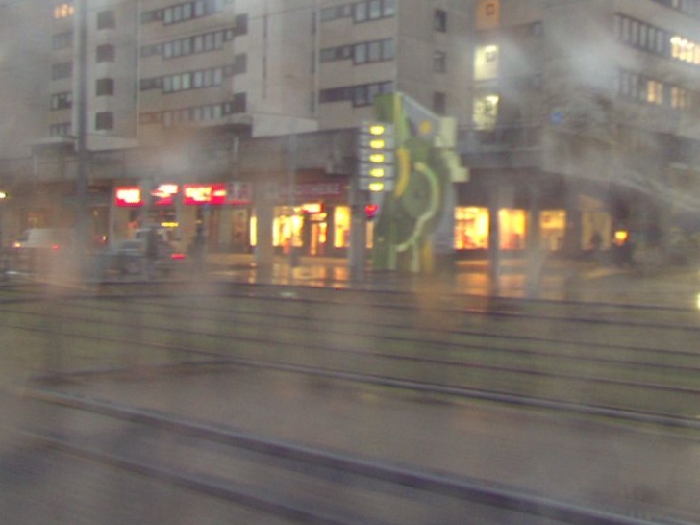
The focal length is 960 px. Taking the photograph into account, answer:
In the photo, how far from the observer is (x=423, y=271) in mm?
43859

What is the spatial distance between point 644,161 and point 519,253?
1586 centimetres

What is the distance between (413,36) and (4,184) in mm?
27456

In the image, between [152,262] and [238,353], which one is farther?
[152,262]

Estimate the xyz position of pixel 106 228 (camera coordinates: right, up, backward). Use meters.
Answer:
(-18.40, 2.59, -74.26)

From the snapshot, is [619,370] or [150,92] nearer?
[619,370]

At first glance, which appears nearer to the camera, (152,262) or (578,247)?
(152,262)

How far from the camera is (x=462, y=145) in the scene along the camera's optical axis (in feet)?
165

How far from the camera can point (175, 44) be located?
7996cm

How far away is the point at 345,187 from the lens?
4896 cm

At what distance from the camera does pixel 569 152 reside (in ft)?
135

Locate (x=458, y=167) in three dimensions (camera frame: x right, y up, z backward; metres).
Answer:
(4.90, 4.11, -42.40)

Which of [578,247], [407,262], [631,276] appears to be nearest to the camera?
[631,276]

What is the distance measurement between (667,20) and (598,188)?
76.1 ft

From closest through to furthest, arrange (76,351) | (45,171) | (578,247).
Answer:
(76,351), (578,247), (45,171)

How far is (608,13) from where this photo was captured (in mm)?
59356

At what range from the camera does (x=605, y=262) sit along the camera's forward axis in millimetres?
49772

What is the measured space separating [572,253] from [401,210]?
16474mm

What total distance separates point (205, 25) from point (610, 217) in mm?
35375

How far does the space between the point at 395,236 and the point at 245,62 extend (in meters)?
28.0

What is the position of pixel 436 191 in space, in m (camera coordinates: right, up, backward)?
(3.95, 3.13, -43.23)

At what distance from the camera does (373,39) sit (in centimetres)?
6277

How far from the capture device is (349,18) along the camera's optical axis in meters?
64.2
